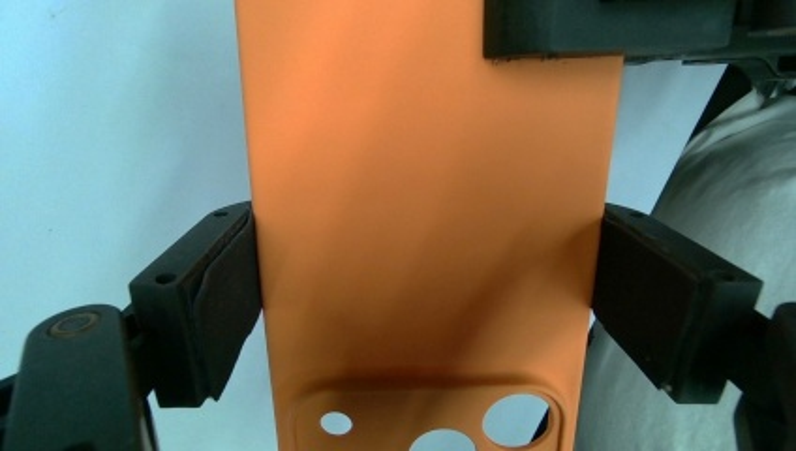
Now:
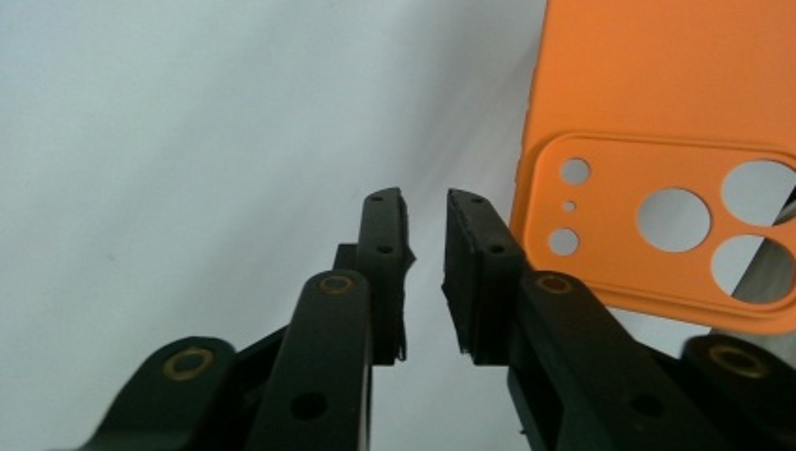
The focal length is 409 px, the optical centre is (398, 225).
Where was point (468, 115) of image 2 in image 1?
hidden
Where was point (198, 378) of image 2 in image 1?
on the gripper
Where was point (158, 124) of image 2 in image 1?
out of view
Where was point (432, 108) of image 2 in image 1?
[239, 140]
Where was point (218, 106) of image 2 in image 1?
out of view
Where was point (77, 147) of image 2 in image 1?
out of view
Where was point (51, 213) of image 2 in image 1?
out of view
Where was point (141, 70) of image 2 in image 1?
out of view
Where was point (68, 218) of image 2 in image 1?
out of view
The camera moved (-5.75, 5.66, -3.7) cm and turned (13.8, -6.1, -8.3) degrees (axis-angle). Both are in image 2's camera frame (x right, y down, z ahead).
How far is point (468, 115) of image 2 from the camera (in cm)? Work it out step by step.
In image 1: hidden, so can't triangulate
Depth by eye ≈ 20.3 cm
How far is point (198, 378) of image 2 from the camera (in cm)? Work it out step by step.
In image 1: it moves with the camera, so can't triangulate
Depth by eye ≈ 5.7 cm
